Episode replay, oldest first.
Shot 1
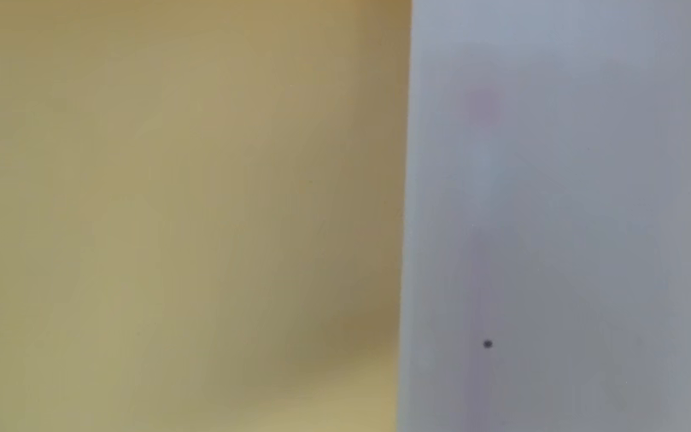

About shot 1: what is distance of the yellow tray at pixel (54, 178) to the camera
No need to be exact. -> 169 mm
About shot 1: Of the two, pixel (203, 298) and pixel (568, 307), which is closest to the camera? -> Pixel (568, 307)
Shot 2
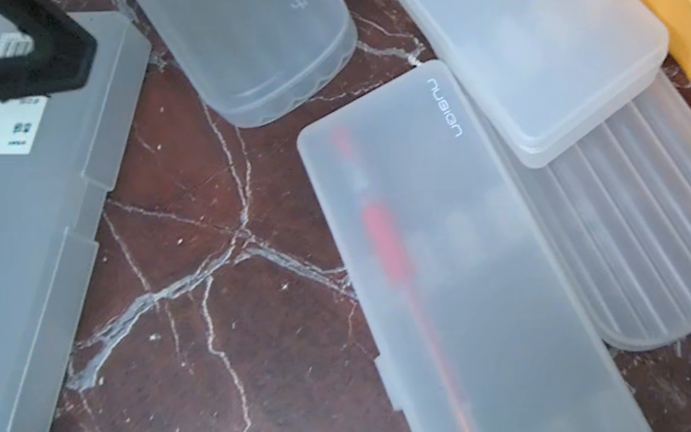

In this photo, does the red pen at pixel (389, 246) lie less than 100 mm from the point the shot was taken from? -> Nope
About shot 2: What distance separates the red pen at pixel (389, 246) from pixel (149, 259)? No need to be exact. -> 113 mm
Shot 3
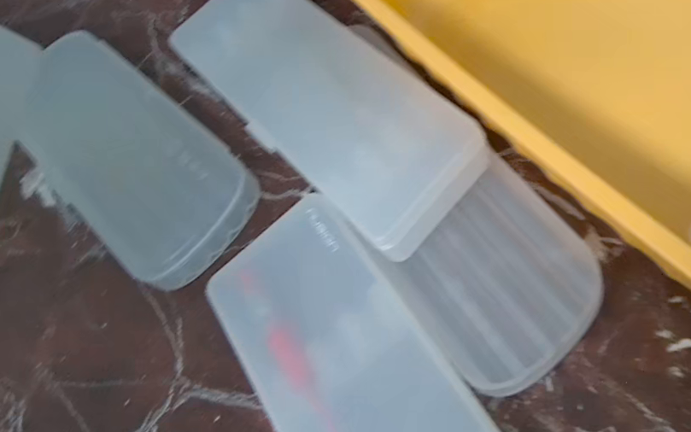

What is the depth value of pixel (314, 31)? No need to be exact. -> 321 mm
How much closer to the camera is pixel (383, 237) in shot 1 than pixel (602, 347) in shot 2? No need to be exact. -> 39 mm
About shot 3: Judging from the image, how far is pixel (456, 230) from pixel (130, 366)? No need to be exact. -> 180 mm
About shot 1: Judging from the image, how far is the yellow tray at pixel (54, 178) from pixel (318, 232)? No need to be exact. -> 69 mm
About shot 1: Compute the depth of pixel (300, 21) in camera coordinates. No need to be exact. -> 152 mm
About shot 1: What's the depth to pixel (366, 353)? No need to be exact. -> 145 mm
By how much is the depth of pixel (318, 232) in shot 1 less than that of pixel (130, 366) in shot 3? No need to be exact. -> 189 mm
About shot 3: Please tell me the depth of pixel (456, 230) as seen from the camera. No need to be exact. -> 268 mm
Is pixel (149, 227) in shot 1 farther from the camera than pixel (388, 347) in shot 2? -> Nope
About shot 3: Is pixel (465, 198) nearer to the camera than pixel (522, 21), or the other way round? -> Pixel (465, 198)
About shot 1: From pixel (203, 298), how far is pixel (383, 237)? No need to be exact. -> 45 mm
